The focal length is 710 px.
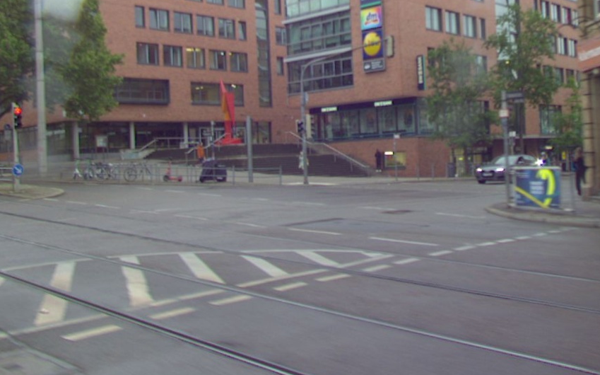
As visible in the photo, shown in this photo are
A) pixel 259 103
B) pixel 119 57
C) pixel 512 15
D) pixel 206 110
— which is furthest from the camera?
pixel 259 103

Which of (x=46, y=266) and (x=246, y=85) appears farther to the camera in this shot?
(x=246, y=85)

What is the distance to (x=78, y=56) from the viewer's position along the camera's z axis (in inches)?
1849

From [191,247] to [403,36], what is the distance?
4246 centimetres

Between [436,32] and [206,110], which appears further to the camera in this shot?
[206,110]

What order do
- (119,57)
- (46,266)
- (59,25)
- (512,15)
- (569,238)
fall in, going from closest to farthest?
(46,266)
(569,238)
(59,25)
(512,15)
(119,57)

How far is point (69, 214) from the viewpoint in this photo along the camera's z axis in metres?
20.4

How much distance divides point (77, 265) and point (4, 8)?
37.0 meters

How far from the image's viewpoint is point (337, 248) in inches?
461

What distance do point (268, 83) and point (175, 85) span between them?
12.3 meters

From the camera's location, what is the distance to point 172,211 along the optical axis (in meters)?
20.9

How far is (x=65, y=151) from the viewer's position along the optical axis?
65.1 metres

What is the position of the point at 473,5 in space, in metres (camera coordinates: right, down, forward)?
(14.93, -15.23, 59.36)

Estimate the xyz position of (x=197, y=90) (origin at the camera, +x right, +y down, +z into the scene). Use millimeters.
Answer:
(-9991, -9253, 68842)

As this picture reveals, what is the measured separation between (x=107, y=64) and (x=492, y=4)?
3361cm

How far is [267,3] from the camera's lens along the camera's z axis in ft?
248

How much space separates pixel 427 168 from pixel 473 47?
12547 millimetres

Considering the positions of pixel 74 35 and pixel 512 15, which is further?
pixel 512 15

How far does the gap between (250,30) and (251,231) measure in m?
61.3

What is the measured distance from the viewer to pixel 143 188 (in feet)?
117

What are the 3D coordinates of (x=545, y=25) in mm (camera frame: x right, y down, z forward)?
(18965, -12094, 53114)

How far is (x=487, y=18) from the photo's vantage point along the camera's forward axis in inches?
2403

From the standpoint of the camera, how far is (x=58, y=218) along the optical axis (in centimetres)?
1945
